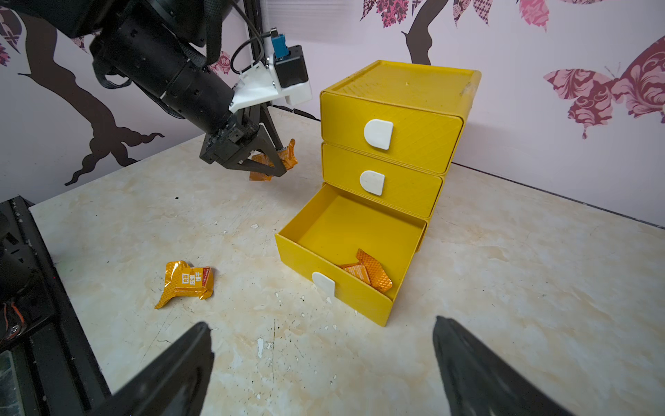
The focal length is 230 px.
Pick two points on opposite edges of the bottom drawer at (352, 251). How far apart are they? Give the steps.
Physical size: about 20.4 cm
Edge pixels: (287, 224), (405, 274)
Apparent size = sqrt((405 - 287)^2 + (274 - 224)^2) = 128 px
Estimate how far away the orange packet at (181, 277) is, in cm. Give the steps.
Physical size: about 5.5 cm
Edge pixels: (178, 261), (185, 295)
Apparent size = sqrt((185 - 178)^2 + (295 - 261)^2) = 35 px
Depth = focal length * physical size / apparent size = 230 * 5.5 / 35 = 36.1 cm
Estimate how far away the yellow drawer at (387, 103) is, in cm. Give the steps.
Physical size: about 18.4 cm
Edge pixels: (330, 87), (463, 124)
Apparent size = sqrt((463 - 330)^2 + (124 - 87)^2) = 138 px
Depth = focal length * physical size / apparent size = 230 * 18.4 / 138 = 30.7 cm
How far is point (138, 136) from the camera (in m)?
0.675
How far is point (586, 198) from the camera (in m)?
0.510
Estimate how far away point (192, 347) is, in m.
0.079
